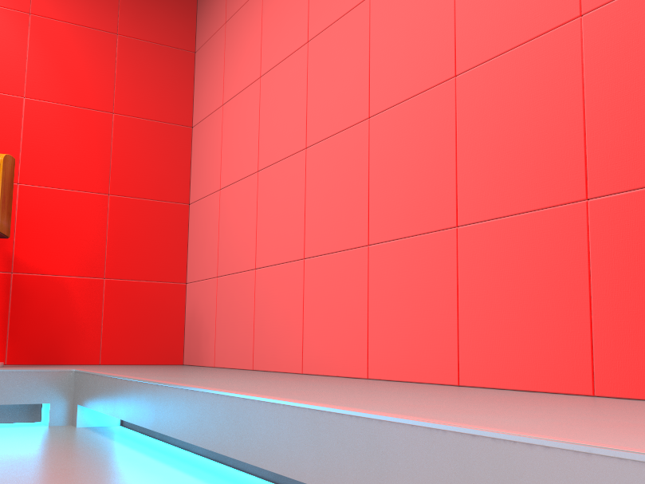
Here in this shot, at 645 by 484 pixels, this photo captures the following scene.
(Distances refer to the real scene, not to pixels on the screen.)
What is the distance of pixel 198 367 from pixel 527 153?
235 cm

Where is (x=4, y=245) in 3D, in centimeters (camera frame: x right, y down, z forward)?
(-174, 2, 388)

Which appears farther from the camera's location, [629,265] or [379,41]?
[379,41]

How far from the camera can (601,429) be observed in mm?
1005

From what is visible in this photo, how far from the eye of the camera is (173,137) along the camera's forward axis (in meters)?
4.46

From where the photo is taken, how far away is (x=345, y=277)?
2.80 metres

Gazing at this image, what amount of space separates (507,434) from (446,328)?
1.34m

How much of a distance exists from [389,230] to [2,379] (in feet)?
6.00

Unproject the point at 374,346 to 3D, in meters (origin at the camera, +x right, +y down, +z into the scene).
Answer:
(0.19, 0.38, 2.58)

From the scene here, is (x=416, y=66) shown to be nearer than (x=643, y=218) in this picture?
No

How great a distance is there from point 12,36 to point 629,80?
137 inches

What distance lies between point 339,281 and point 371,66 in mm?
854

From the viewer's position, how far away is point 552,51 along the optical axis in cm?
198

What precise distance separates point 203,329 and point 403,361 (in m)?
1.90

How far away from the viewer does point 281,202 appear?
335 centimetres

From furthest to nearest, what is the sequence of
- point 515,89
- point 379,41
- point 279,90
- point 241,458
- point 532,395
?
1. point 279,90
2. point 379,41
3. point 515,89
4. point 532,395
5. point 241,458

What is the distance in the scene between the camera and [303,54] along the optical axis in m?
3.28

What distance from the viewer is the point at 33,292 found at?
3.92 m

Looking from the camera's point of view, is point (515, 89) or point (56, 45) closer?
point (515, 89)

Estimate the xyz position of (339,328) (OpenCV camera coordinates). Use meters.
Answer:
(0.07, 0.34, 2.80)

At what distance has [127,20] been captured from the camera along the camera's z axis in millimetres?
4401

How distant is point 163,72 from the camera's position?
14.7 ft

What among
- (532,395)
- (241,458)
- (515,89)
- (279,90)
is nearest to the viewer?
(241,458)
